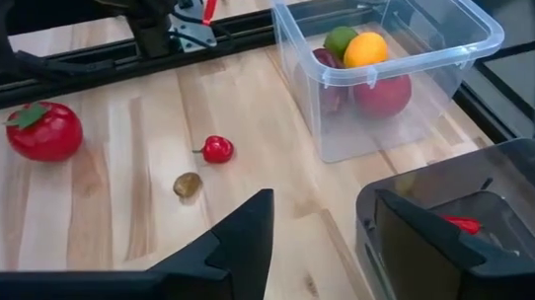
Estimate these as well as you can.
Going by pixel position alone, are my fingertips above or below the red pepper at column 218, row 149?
below
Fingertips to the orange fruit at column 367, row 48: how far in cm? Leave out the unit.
35.9
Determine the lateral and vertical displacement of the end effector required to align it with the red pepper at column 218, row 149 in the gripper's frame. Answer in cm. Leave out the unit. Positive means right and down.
[-10.6, 7.1]
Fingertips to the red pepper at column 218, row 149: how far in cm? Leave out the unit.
28.0
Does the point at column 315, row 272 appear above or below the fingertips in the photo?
below
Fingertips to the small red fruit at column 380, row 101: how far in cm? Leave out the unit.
21.6
